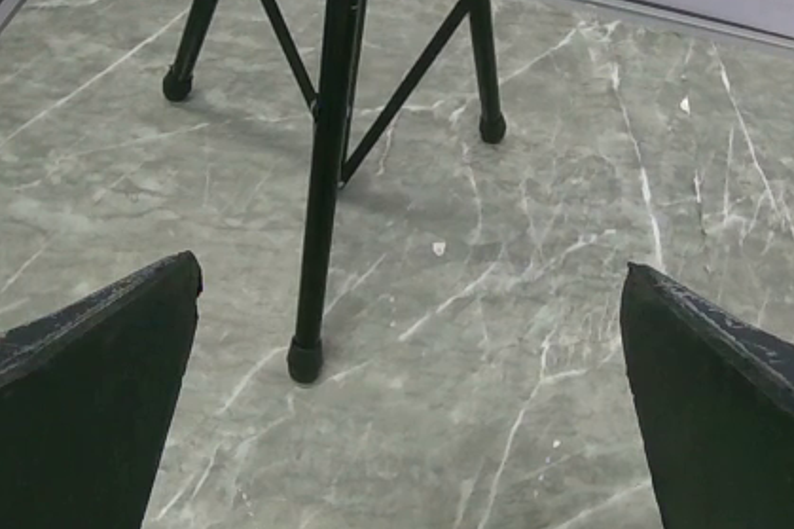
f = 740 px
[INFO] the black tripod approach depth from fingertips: 130 millimetres
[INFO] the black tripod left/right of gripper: left
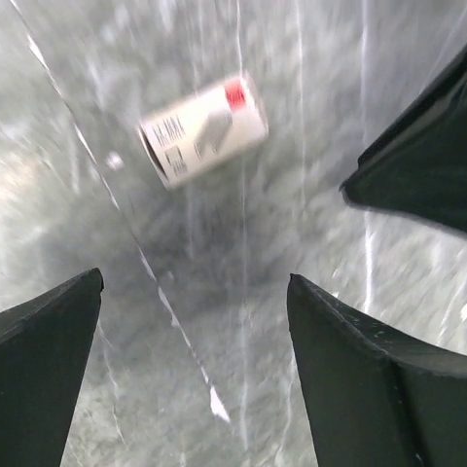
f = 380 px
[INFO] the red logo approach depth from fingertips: 79 millimetres
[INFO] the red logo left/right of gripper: right
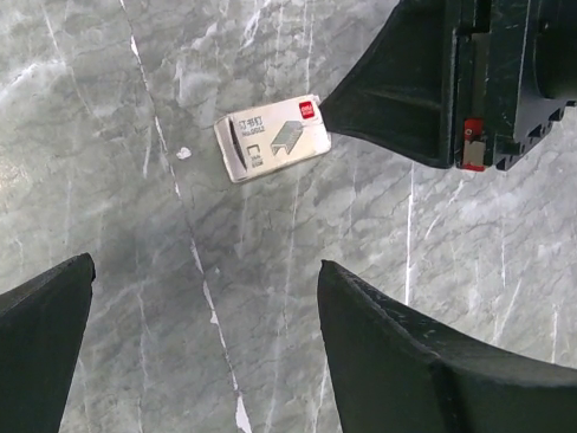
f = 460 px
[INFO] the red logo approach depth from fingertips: 112 millimetres
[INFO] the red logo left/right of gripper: right
